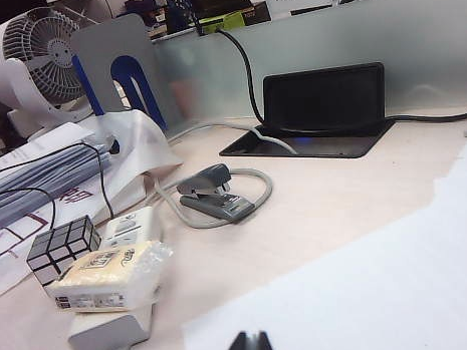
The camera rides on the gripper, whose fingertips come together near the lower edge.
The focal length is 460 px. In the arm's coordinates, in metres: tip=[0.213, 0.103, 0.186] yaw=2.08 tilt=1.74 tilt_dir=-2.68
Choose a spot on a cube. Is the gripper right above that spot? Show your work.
Cube: at (57, 247)
Where the gripper would land: below the image
Offset right in the image ≈ -0.274 m
Offset up in the image ≈ 0.313 m
Image right, in the arm's axes = (cos(yaw), sin(yaw)) = (cos(2.08), sin(2.08)) = (-0.487, 0.873)
Image up, in the arm's axes = (-sin(yaw), cos(yaw)) = (-0.873, -0.487)
Move = offset right × image right + offset up × image up = -0.274 × (-0.487, 0.873) + 0.313 × (-0.873, -0.487) = (-0.140, -0.392) m
New position = tip + move = (0.213, 0.103) + (-0.140, -0.392) = (0.073, -0.289) m
Length of the move = √((-0.140)² + (-0.392)²) = 0.416 m
Lined up (within 0.02 m)? 0.416 ≥ 0.02, so no
